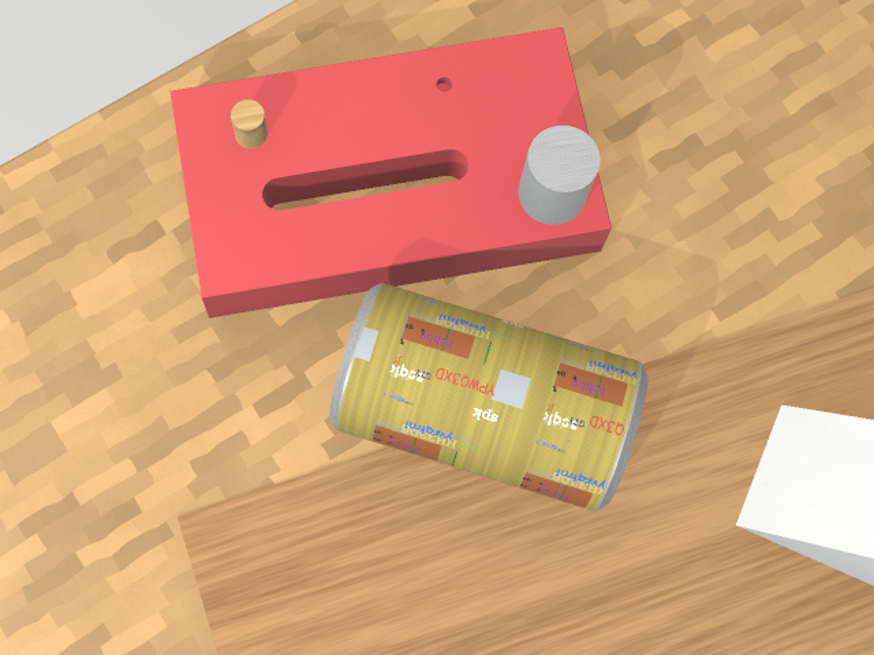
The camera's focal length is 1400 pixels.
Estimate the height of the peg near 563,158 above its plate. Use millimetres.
38 mm.
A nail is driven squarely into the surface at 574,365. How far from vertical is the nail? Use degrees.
29°.
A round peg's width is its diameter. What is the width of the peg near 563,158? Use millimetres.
30 mm.
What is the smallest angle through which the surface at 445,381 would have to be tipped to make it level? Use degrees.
13°.
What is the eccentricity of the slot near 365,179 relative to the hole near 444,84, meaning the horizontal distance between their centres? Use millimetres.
59 mm.
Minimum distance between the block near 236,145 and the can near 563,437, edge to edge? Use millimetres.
10 mm.
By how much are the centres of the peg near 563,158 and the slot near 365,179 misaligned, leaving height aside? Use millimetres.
83 mm.
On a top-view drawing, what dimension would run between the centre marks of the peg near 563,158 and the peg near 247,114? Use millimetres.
138 mm.
